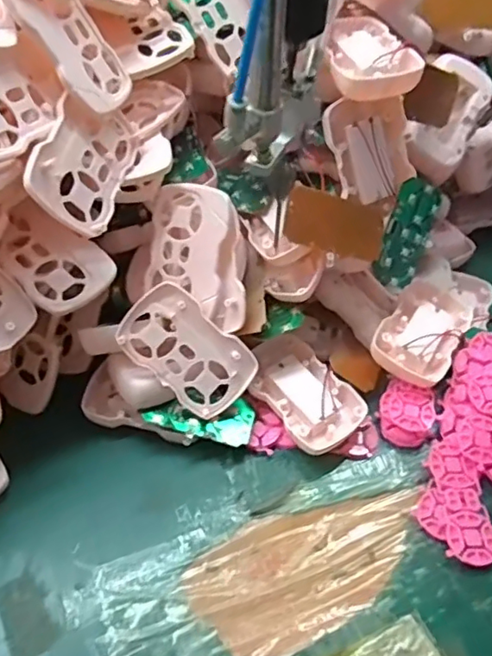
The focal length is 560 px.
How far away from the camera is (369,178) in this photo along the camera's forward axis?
37.8 cm

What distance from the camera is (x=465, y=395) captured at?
387 millimetres

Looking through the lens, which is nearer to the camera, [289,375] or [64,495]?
[64,495]

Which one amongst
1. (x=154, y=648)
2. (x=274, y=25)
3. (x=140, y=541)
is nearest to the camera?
(x=274, y=25)

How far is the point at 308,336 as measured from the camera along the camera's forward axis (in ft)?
1.42

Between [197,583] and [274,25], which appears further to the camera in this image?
[197,583]

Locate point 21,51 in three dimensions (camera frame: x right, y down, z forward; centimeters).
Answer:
(-12.4, -15.3, 31.2)

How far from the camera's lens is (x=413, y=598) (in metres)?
0.31

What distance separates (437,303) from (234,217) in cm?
17.7

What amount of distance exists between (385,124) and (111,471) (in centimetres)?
29.1

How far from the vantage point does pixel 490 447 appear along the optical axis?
1.185 feet

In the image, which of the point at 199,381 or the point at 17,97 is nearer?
the point at 17,97

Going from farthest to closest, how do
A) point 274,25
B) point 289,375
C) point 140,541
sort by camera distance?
point 289,375
point 140,541
point 274,25

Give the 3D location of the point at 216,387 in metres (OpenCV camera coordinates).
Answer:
(-0.020, 0.039, 0.371)

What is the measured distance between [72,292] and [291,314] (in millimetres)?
144

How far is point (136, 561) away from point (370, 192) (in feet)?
0.91

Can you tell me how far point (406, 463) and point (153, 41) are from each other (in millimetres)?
327

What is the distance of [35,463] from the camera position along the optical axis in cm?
37.1

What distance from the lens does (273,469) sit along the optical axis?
0.37 meters

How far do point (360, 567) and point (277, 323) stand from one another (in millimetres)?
160

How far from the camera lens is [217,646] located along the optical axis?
0.979 ft

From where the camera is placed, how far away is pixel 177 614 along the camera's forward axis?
0.31 m

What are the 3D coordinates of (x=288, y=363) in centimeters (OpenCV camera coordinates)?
(3.1, 2.5, 40.0)
